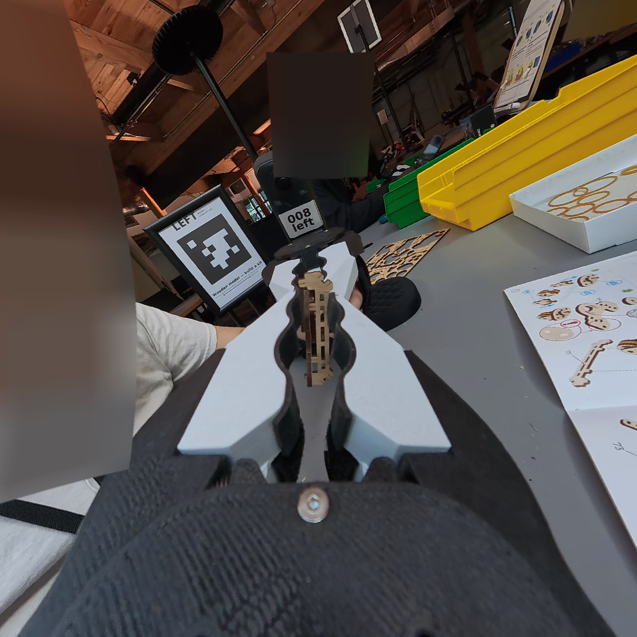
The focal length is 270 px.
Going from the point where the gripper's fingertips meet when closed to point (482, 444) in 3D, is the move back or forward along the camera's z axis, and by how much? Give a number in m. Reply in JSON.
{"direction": "back", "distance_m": 0.089}

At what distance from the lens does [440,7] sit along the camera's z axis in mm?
4891

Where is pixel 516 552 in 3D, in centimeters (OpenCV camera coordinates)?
(3.3, 3.9, 4.4)

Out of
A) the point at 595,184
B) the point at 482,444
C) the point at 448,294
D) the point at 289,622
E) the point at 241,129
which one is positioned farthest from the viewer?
the point at 241,129

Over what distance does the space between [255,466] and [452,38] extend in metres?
7.550

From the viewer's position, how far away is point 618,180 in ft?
1.061

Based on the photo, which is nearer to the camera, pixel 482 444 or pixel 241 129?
pixel 482 444

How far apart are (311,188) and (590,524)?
0.922 ft

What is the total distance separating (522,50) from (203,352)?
1.359 metres

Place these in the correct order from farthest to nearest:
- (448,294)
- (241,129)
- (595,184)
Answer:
(241,129) > (595,184) > (448,294)

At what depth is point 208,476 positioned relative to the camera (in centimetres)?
5.8

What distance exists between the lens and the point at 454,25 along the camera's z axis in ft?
16.154

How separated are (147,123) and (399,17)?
4993 mm

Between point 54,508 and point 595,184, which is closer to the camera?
point 54,508

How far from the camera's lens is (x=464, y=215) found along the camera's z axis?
0.414m

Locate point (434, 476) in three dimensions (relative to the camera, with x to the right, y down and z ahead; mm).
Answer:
(25, 34, 58)

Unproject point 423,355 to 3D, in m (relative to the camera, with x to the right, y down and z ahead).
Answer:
(0.101, 0.036, 0.258)

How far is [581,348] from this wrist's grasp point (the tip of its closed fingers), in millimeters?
171

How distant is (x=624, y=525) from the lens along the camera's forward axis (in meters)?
0.107

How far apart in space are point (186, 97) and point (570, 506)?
6.059 meters

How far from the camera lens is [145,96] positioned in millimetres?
3351

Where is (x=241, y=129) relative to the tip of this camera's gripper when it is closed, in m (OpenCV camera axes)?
(-0.446, -1.082, 1.393)

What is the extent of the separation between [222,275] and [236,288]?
5.6 cm

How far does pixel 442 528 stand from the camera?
4.7 cm

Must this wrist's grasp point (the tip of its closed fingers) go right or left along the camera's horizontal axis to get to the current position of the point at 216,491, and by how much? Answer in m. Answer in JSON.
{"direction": "left", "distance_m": 0.018}

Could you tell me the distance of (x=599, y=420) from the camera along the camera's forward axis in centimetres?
13.9
